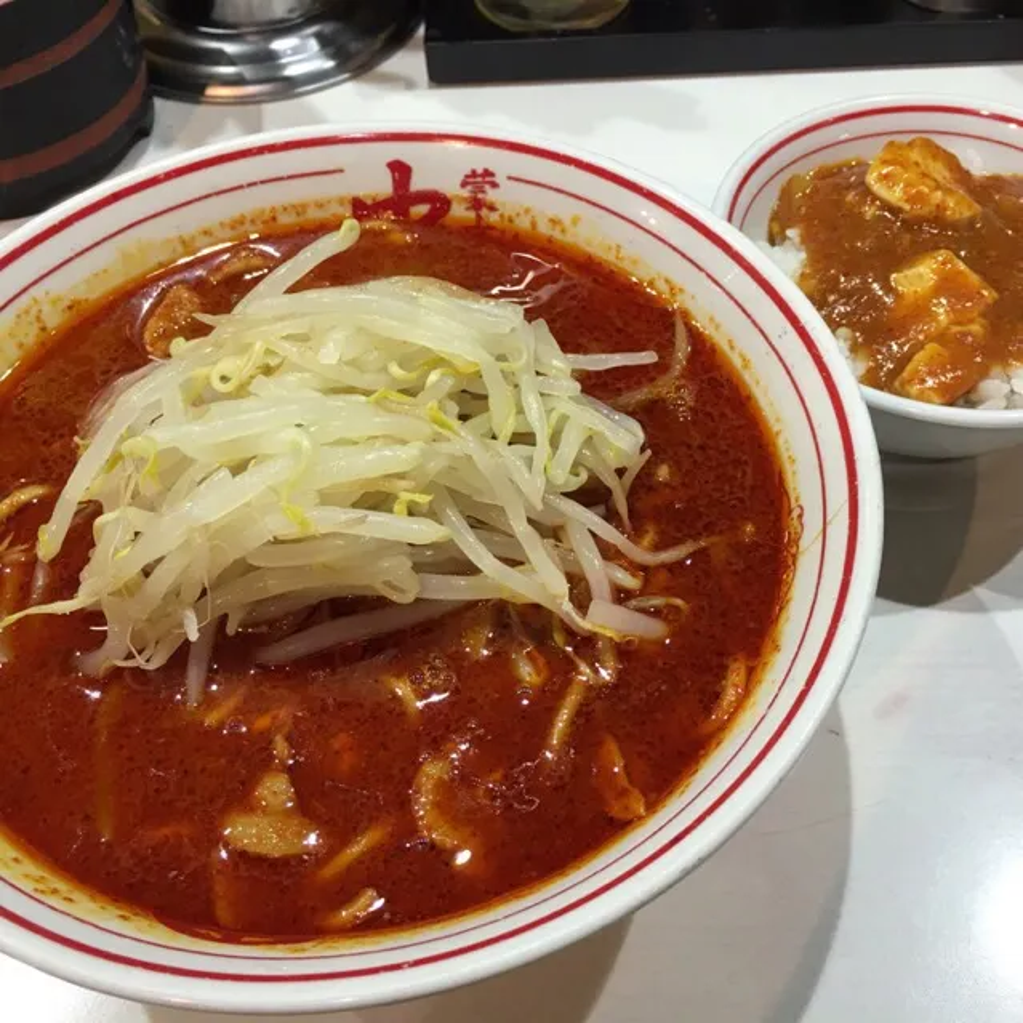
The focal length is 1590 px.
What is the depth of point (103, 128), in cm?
54.2
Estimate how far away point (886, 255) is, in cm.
48.6
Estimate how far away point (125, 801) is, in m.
0.377
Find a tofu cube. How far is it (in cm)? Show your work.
Pixel: (922, 181)
Edge pixels: (873, 159), (978, 207)
Apparent span = sqrt((978 - 873)**2 + (207 - 159)**2) = 115 px
Real span ~ 3.6 cm
Depth = focal length * real span / apparent span = 1590 * 3.6 / 115 = 49.8 cm
